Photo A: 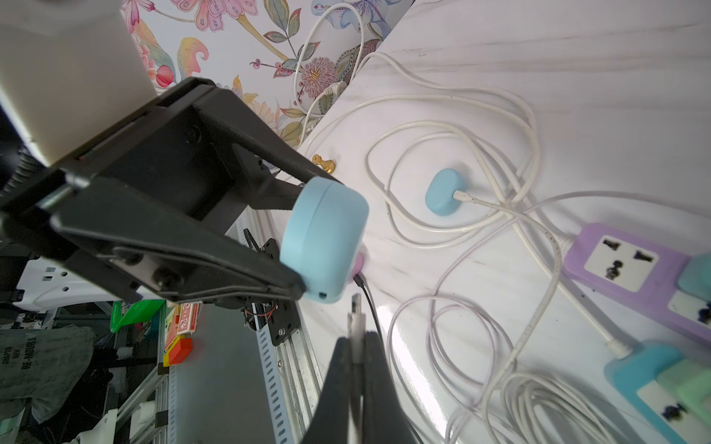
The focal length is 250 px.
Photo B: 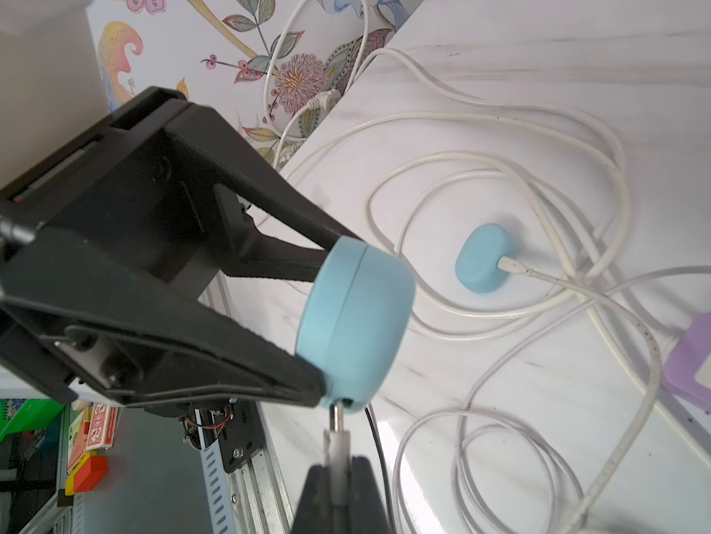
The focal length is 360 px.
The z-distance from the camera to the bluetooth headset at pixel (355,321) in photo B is 9.0cm.
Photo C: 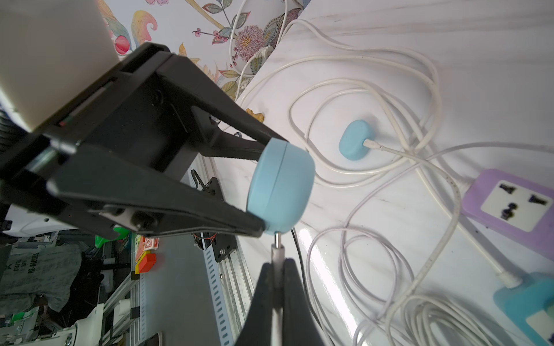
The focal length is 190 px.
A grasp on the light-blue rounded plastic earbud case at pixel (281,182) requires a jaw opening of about 2.6cm.
